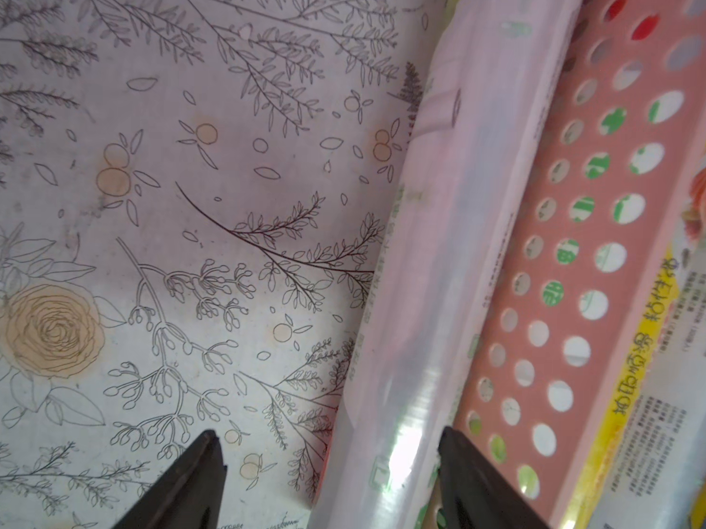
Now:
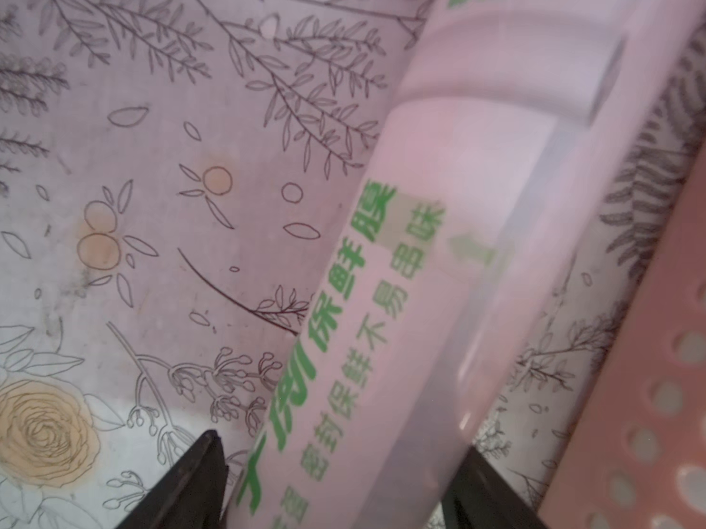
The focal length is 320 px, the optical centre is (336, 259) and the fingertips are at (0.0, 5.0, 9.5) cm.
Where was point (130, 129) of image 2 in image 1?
[142, 93]
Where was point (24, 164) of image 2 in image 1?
[58, 113]
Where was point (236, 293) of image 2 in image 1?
[218, 217]
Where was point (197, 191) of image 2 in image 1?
[191, 140]
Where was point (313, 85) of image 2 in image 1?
[275, 72]
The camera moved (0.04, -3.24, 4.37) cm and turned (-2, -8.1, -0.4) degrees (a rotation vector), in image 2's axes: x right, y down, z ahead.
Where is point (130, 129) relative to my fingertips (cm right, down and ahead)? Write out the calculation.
Match in image 1: (142, 93)
Lens distortion: small
Without the rotation = (142, 93) rotated by (2, 8.1, 0.4) degrees = (198, 90)
Disparity in x = 198 - 130 = 68 px
Pixels from centre = 198 - 336 = -138 px
Depth = (focal length * move right - pixels from centre * move ahead) / disparity = (320 * 0.04 - (-138) * 4.37) / 68 = (12.8 - (-603.06)) / 68 = 615.86 / 68 = 9.1 cm
Right of the camera ≈ -5.8 cm
Down from the camera ≈ -3.5 cm
From the fingertips = (right, down, depth) - fingertips = (-5.8, -3.5, 9.1) - (0.0, 5.0, 9.5) = (-5.8, -8.5, -0.4) cm
Would closing now pinch that exact spot? no
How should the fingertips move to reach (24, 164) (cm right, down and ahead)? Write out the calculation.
Match in image 1: (58, 113)
Lens distortion: small
Without the rotation = (58, 113) rotated by (2, 8.1, 0.4) degrees = (127, 113)
Disparity in x = 127 - 24 = 103 px
Pixels from centre = 127 - 336 = -209 px
Depth = (focal length * move right - pixels from centre * move ahead) / disparity = (320 * 0.04 - (-209) * 4.37) / 103 = (12.8 - (-913.33)) / 103 = 926.13 / 103 = 9.0 cm
Right of the camera ≈ -8.8 cm
Down from the camera ≈ -2.5 cm
From the fingertips = (right, down, depth) - fingertips = (-8.8, -2.5, 9.0) - (0.0, 5.0, 9.5) = (-8.8, -7.5, -0.5) cm
Would closing now pinch that exact spot? no
